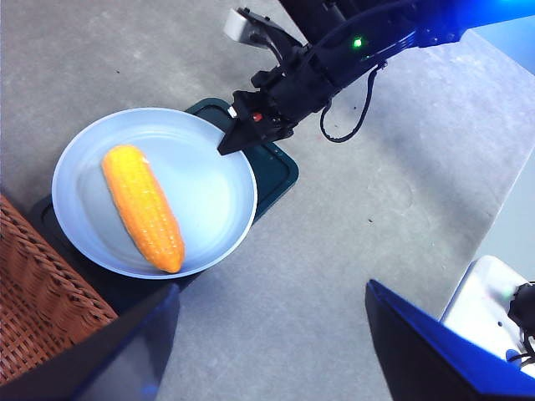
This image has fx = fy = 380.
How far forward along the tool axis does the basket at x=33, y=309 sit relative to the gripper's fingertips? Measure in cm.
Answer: 17.6
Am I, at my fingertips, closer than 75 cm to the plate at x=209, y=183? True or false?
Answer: true
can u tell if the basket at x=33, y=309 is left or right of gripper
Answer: left
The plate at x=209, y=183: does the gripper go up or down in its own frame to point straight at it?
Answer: down
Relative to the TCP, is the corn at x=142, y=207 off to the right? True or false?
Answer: false
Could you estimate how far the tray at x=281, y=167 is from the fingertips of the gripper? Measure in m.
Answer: 0.374
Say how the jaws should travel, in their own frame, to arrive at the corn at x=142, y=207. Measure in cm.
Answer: 13.1 left, 6.7 down and 24.5 forward
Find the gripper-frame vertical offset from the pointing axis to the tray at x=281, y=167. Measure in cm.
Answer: 6.0 down
